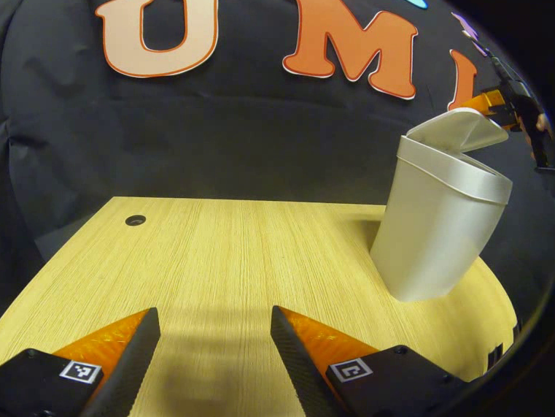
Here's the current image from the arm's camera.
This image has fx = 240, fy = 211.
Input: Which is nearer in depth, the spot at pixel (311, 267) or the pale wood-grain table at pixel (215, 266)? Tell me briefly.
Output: I'd say the pale wood-grain table at pixel (215, 266).
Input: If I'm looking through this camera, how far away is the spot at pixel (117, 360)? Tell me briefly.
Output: It's roughly 6.2 cm from the lens.
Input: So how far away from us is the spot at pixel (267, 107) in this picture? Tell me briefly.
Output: Close to 45.1 cm.
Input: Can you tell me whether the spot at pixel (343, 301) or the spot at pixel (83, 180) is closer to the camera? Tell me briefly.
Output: The spot at pixel (343, 301), I think.
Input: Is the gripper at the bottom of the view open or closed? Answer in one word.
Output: Open
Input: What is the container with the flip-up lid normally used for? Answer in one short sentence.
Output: It is normally used for holding trash.
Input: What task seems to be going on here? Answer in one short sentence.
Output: A second gripper seems to be opening or closing the lid of a small bin.
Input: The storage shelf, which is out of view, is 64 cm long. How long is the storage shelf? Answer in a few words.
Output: 64 cm long
